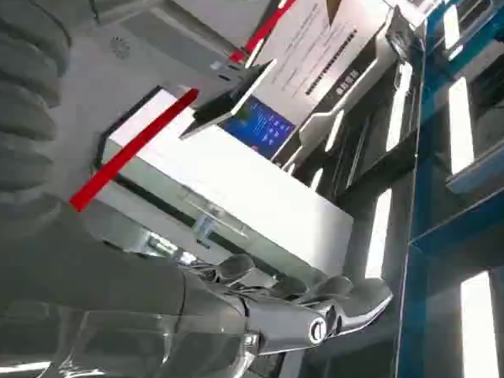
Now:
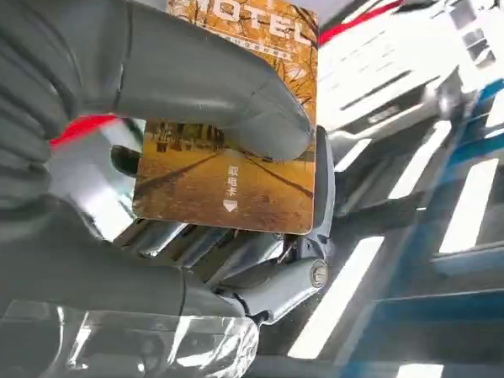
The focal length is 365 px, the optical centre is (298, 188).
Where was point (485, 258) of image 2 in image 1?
[490, 163]
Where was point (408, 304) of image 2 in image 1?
[440, 233]
